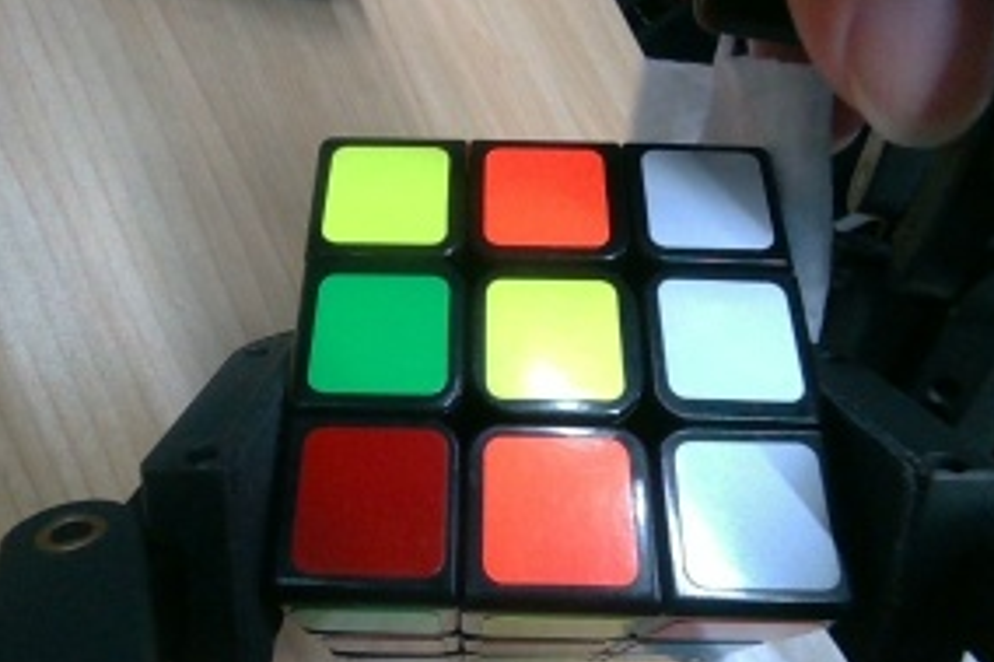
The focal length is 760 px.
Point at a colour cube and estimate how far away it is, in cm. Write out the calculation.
Pixel: (558, 369)
Edge pixels: (288, 399), (813, 399)
Span in the image = 813 - 288 = 525 px
Physical span: about 4.9 cm
Depth = focal length * physical span / span in the image = 760 * 4.9 / 525 = 7.1 cm
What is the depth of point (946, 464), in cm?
6.1
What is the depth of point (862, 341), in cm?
10.1
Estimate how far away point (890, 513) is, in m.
0.062
